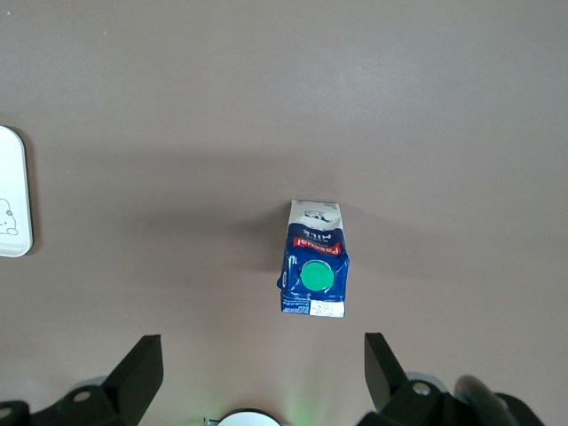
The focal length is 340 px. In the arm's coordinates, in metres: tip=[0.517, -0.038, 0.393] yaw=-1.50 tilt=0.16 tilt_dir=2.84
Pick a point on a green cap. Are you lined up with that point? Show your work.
Green cap: at (316, 274)
Spot straight below the gripper: (291, 186)
Offset right in the image: about 0.033 m
Offset up in the image: about -0.056 m
Image right, in the arm's axes = (cos(yaw), sin(yaw)) = (cos(-1.50), sin(-1.50)) = (0.071, -0.997)
Image up, in the arm's axes = (-sin(yaw), cos(yaw)) = (0.997, 0.071)
Move = offset right * image right + offset up * image up = 0.033 * (0.071, -0.997) + (-0.056) * (0.997, 0.071) = (-0.053, -0.037) m
New position = tip + move = (0.517, -0.038) + (-0.053, -0.037) = (0.464, -0.075) m
Length of the move = sqrt((-0.053)^2 + (-0.037)^2) = 0.065 m
Lined up (within 0.02 m)? 0.065 >= 0.02, so no
